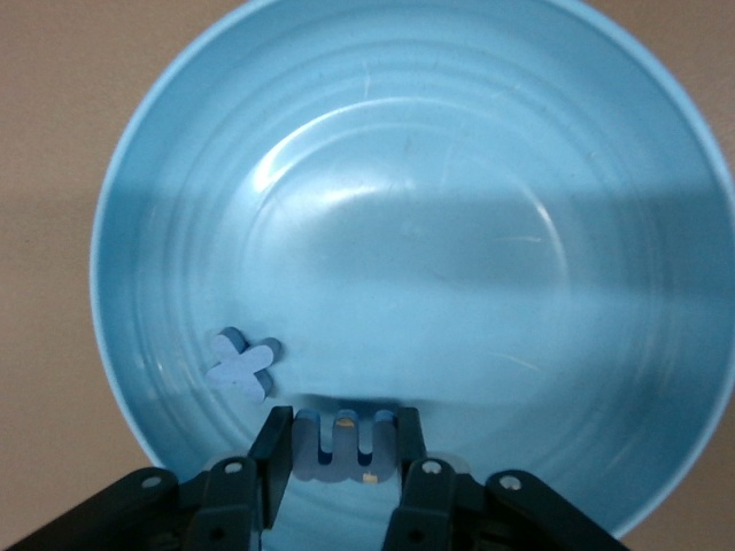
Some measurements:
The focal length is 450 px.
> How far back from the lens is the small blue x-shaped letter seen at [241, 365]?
Around 16.2 centimetres.
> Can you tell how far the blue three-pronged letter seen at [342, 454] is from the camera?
Around 14.7 centimetres.
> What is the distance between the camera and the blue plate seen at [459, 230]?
Around 15.0 centimetres.
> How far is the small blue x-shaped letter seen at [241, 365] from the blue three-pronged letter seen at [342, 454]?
Around 4.9 centimetres.
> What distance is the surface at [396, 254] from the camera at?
Around 15.4 centimetres.
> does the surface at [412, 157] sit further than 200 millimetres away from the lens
No.
